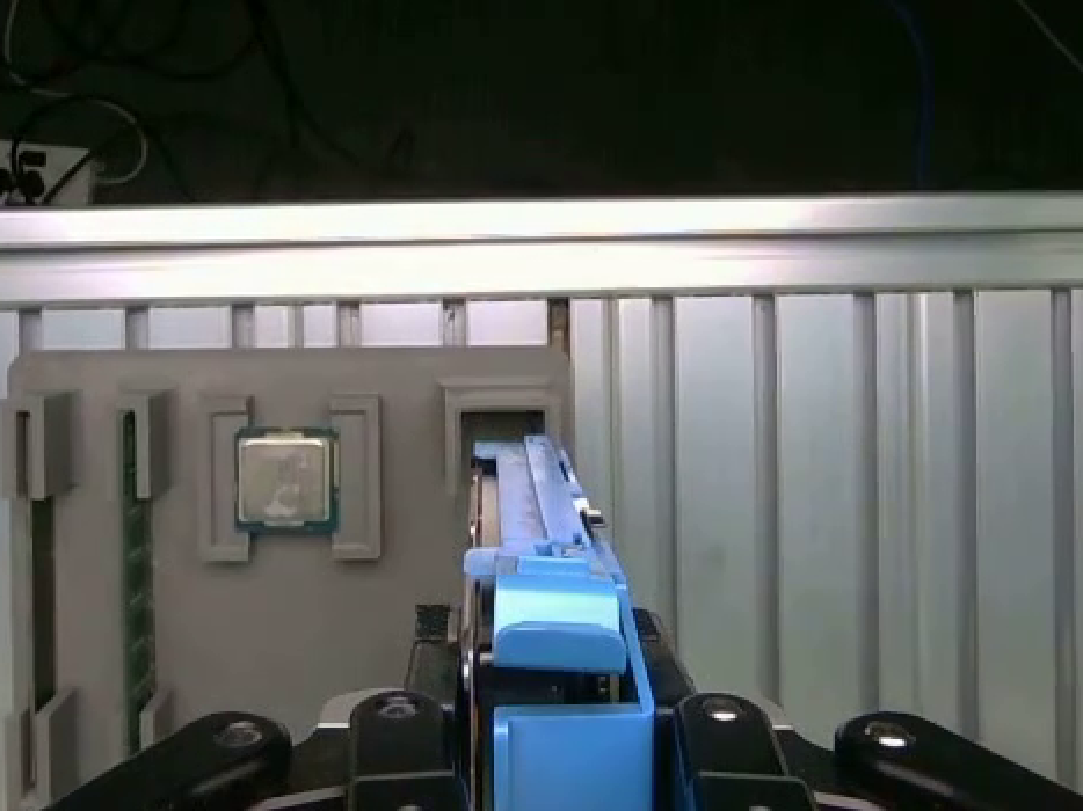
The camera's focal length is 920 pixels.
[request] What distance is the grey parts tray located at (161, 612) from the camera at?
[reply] approx. 334 millimetres
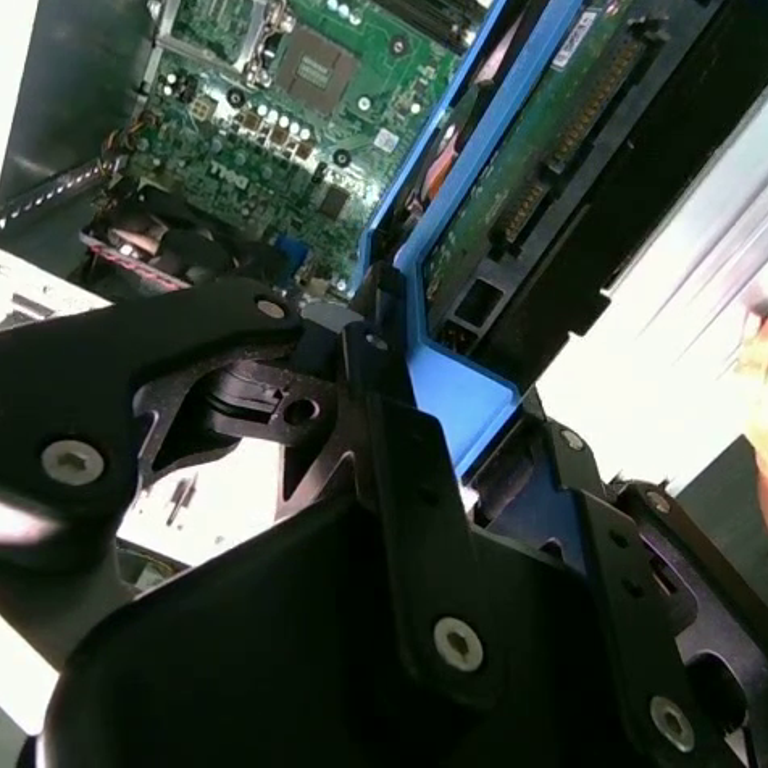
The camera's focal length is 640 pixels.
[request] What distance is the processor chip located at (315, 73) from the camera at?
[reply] approx. 385 millimetres
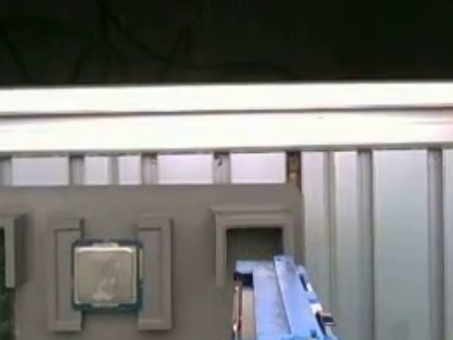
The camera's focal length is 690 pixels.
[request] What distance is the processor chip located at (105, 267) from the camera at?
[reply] approx. 358 millimetres
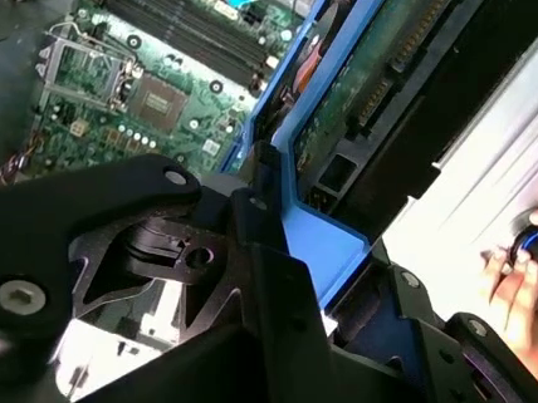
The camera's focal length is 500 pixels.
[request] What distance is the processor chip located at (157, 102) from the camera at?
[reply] approx. 424 millimetres
